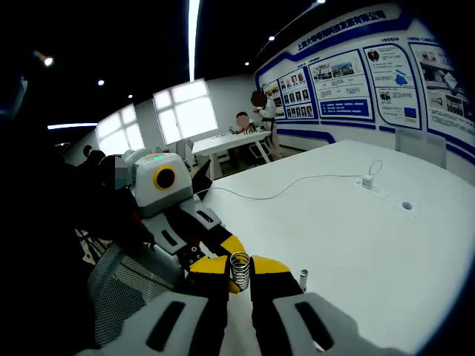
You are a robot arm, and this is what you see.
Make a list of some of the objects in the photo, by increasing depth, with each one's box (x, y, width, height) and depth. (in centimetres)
- small metal cylinder: [299, 269, 9, 22], 18.5 cm
- white power plug: [361, 175, 12, 15], 37.8 cm
- white desk: [192, 131, 79, 49], 213.2 cm
- window: [96, 105, 48, 50], 363.2 cm
- window: [154, 79, 63, 66], 402.3 cm

